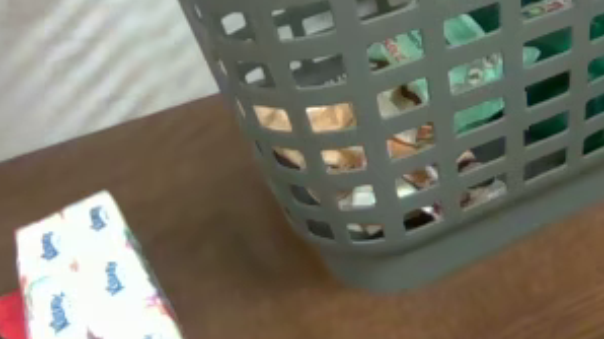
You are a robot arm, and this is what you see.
Which is nearer to the camera, would you say: the spot at 39,43 or the spot at 213,311?

the spot at 213,311

